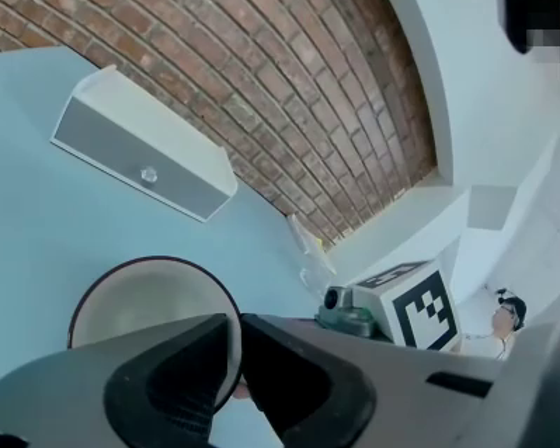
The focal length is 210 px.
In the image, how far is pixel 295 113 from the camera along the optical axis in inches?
22.18

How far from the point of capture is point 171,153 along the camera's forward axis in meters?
0.219

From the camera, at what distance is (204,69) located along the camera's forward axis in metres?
0.408

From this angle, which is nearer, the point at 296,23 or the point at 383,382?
the point at 383,382

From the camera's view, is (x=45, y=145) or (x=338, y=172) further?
(x=338, y=172)

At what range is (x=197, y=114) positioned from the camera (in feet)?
1.554

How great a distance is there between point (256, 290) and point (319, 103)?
0.530 metres

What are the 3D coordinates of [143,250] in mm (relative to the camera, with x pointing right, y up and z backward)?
(-141, -30, -191)

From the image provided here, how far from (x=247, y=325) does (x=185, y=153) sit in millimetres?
233

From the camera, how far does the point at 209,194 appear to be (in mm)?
280

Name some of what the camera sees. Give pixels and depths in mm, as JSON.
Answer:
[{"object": "white oblong box", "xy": [145, 157], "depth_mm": 205}]

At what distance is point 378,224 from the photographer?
99.3 centimetres

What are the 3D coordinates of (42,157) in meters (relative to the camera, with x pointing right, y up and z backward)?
(-0.236, 0.067, -0.124)

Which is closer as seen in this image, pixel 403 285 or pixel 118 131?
pixel 403 285

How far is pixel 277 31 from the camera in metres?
0.404

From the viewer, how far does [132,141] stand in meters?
0.184

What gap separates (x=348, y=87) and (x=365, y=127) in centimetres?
15.3

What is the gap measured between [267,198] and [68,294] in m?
0.661
